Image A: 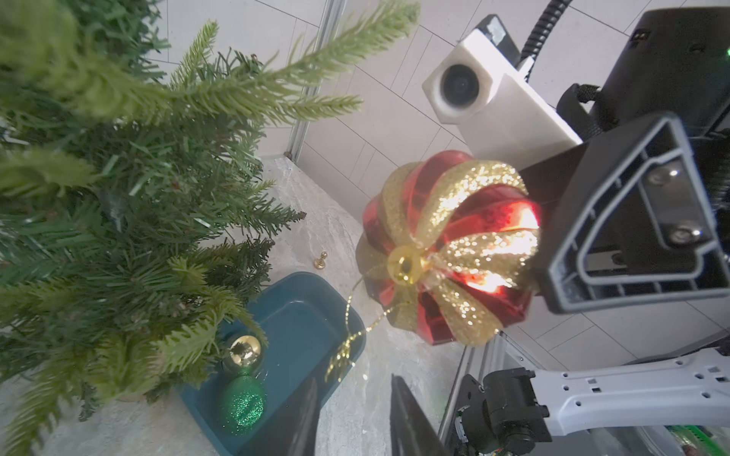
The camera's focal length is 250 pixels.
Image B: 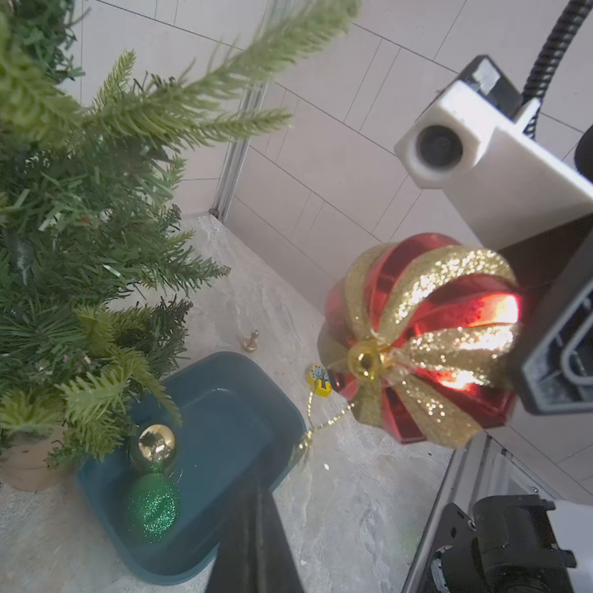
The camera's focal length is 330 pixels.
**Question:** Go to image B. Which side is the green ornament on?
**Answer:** left

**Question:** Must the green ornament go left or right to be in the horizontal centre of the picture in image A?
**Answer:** right

